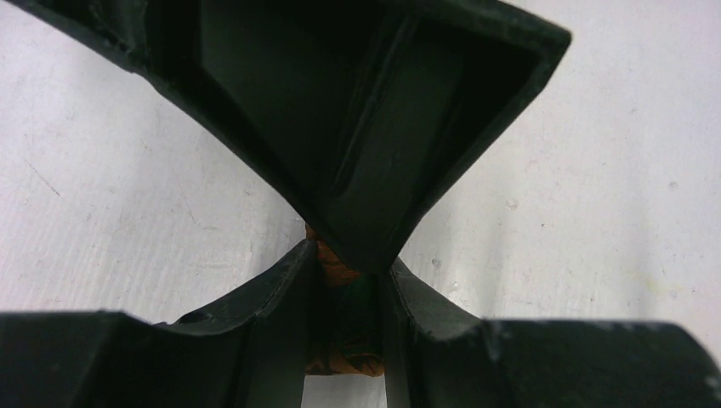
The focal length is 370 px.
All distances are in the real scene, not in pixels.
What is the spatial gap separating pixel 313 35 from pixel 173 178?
0.402ft

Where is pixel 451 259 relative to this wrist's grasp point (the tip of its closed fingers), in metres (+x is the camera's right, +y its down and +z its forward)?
(0.047, 0.006, 0.017)

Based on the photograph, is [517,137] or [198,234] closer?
[198,234]

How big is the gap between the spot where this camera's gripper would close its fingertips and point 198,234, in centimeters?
6.4

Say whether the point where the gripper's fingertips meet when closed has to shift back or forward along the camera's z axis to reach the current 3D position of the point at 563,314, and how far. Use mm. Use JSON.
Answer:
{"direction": "forward", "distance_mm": 18}

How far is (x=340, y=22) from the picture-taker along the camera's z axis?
6.1cm

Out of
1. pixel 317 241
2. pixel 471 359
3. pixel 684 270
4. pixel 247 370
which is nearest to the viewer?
pixel 471 359

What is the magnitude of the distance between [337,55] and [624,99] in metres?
0.191

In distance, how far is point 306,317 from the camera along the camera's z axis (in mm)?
120

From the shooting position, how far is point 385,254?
10.1 cm

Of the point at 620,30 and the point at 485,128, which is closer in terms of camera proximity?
the point at 485,128

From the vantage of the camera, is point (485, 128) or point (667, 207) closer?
point (485, 128)

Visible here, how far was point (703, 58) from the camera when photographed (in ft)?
0.649

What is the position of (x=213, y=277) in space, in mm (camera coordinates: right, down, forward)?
(-61, 29, 155)

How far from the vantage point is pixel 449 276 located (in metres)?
0.165

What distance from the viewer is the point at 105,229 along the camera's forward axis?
154mm

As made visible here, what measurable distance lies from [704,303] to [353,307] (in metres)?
0.174

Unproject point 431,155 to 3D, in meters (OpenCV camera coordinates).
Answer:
(0.015, -0.011, 0.077)

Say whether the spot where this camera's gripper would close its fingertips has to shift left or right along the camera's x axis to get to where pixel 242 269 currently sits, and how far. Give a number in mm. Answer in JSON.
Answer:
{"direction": "left", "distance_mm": 44}

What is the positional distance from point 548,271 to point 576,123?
0.076 m

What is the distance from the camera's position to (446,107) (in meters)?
0.069

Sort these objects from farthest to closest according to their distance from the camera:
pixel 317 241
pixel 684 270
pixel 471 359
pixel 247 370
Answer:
pixel 684 270
pixel 317 241
pixel 247 370
pixel 471 359

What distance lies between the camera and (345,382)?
153mm

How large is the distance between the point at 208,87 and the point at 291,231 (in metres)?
0.101

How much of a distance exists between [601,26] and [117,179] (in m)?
0.252

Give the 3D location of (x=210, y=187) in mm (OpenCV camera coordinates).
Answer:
(-65, -9, 160)

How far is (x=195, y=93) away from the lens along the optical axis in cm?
6.2
